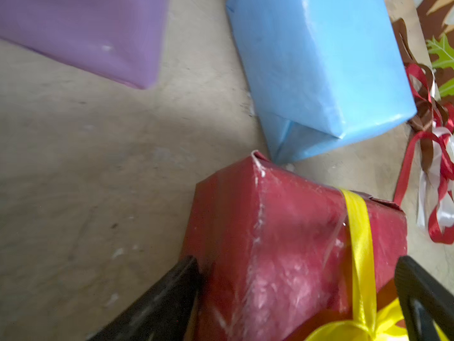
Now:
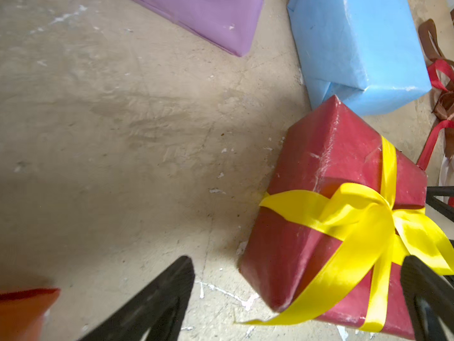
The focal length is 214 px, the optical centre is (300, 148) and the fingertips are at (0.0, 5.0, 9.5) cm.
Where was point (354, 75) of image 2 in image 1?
[324, 115]
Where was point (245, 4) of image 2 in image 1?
[121, 10]
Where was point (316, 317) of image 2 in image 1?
out of view
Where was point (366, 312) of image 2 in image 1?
out of view
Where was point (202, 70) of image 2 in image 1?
[66, 120]
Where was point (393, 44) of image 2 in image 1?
[371, 62]
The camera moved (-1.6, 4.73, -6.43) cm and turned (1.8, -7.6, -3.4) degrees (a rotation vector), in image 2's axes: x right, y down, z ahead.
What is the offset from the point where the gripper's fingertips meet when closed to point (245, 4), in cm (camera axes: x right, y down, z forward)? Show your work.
In image 1: (121, 10)
Lens distortion: small
With the camera's turn undone = (121, 10) rotated by (-1.8, 7.6, 3.4) degrees = (174, 23)
Shift in x = 174 - 245 = -71 px
Pixels from centre = 174 - 300 = -126 px
Depth = (focal length * move right - pixels from centre * move ahead) / shift = (214 * (-1.6) - (-126) * (-6.43)) / (-71) = (-342.4 - 810.18) / (-71) = -1152.58 / (-71) = 16.2 cm
Right of the camera: about -4.2 cm
Down from the camera: about -10.1 cm
Offset = (right, down, depth) - fingertips = (-4.2, -10.1, 16.2) - (0.0, 5.0, 9.5) = (-4.2, -15.1, 6.7) cm
Between the fingers? no
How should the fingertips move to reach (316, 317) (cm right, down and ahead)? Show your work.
In image 1: out of view, so can't triangulate
Depth by eye: about 12.2 cm
Right of the camera: about 0.9 cm
Down from the camera: about 9.1 cm
Offset = (right, down, depth) - fingertips = (0.9, 9.1, 12.2) - (0.0, 5.0, 9.5) = (0.9, 4.1, 2.7) cm
Between the fingers? no
